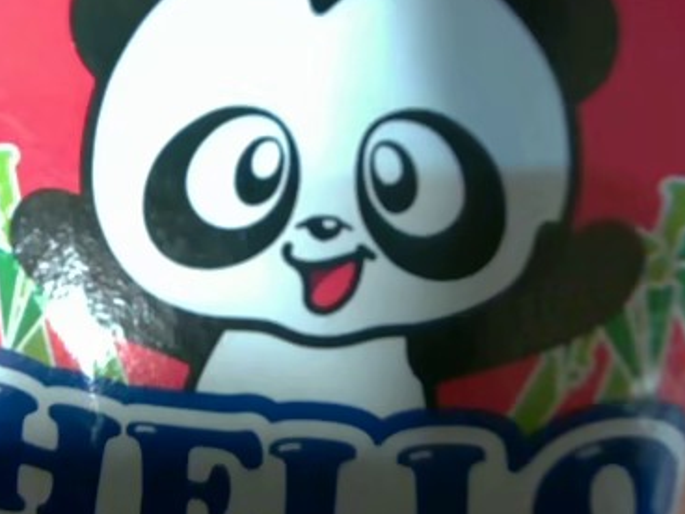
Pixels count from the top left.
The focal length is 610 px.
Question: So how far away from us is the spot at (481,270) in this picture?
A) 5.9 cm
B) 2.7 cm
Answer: A

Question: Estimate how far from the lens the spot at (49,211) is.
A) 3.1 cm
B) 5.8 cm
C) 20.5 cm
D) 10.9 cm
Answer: B

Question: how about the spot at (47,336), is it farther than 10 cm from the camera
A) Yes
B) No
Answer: B

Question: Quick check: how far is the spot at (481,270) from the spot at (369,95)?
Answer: 1.9 cm

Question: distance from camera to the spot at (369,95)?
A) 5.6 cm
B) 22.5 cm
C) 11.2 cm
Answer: A

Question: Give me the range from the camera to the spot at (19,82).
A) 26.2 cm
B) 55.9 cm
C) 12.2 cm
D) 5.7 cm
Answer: D

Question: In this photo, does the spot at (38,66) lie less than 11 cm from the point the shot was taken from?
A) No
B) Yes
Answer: B

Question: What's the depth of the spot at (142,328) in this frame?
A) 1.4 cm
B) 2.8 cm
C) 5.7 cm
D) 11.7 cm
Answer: C

